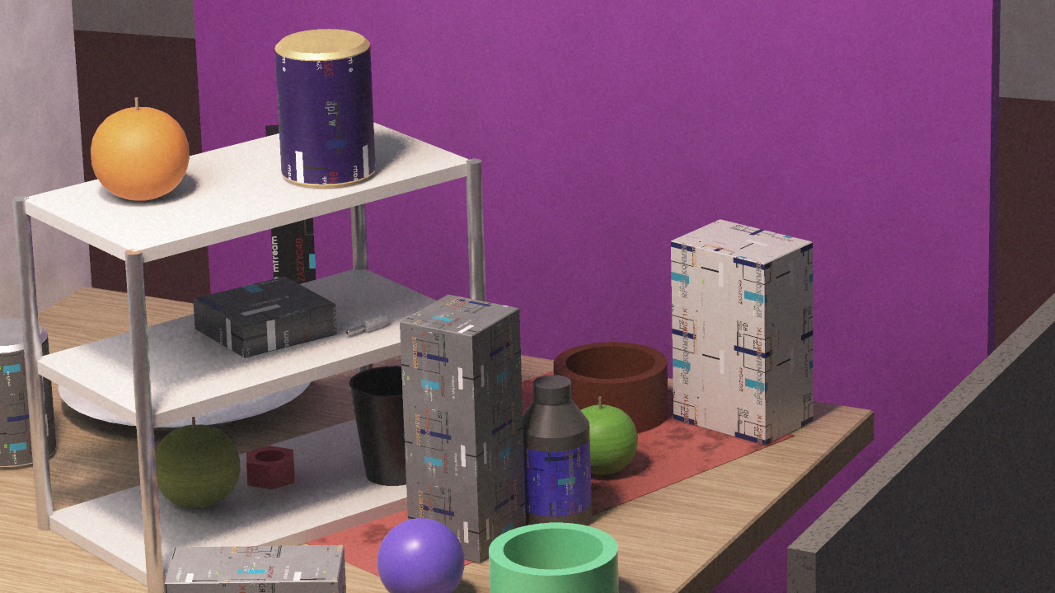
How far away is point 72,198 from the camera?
3020 mm

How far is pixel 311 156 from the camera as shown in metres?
3.01

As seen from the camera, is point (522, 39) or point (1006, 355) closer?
point (1006, 355)

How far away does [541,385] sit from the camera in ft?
10.03

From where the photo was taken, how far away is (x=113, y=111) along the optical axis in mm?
6698

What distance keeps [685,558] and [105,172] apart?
540 mm

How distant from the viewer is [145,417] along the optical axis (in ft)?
9.65

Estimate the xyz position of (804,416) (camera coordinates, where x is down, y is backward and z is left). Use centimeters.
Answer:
(10.1, -327.2, -23.3)

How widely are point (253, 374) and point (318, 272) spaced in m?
0.81

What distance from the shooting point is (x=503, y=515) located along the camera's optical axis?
3.05 m

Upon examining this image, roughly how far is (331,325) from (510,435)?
0.18 meters

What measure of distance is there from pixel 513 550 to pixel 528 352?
0.80 metres

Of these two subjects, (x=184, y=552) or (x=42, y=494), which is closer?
(x=184, y=552)

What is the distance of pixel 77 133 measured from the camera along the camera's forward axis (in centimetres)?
360.2

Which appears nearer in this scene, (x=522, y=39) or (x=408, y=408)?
(x=408, y=408)

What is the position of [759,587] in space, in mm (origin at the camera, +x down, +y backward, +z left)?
(279, -3717, -222)

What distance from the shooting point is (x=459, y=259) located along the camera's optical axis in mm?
3751
